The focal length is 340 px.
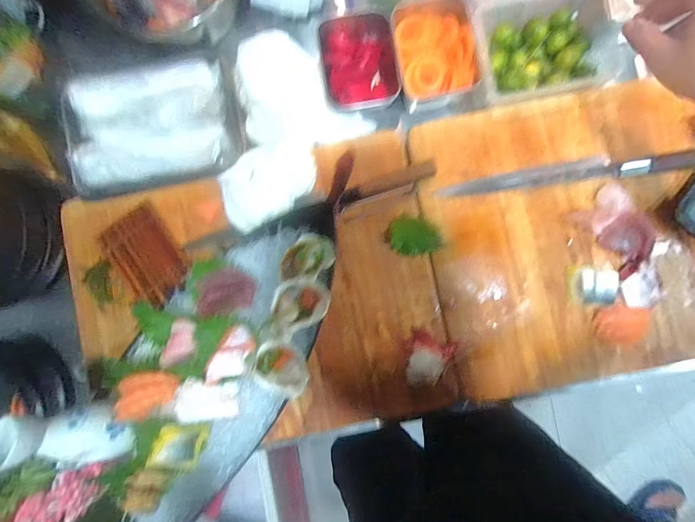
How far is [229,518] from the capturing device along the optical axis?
3.111 feet

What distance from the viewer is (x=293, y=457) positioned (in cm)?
113.2

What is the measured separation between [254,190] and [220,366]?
0.216 m

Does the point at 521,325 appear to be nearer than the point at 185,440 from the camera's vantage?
No

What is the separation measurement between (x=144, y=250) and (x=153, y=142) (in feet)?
0.493

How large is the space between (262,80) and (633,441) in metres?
1.638

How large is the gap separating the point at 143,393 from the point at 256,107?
0.396 m

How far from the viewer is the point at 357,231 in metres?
0.457

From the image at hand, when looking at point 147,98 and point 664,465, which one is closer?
point 147,98

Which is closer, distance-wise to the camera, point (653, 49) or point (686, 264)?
point (653, 49)

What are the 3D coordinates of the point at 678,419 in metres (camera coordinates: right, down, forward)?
(1.143, 0.546, 1.168)

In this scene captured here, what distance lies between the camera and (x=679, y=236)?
1.450ft

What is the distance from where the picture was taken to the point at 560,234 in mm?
450

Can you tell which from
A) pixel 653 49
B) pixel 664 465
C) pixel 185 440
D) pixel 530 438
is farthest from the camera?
pixel 664 465

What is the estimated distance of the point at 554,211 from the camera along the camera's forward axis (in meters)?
0.450

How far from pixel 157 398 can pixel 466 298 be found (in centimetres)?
39.0

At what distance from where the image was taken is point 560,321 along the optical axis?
0.443 metres

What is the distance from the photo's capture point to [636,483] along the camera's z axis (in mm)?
1191

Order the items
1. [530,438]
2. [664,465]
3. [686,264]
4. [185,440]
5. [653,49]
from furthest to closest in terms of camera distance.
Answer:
[664,465]
[530,438]
[686,264]
[185,440]
[653,49]

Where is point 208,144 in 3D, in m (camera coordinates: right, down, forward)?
(-0.198, -0.166, 0.482)

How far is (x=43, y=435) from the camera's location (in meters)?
0.318

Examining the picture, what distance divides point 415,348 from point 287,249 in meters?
0.211

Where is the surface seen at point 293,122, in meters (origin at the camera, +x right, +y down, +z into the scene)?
(-0.078, -0.202, 0.495)
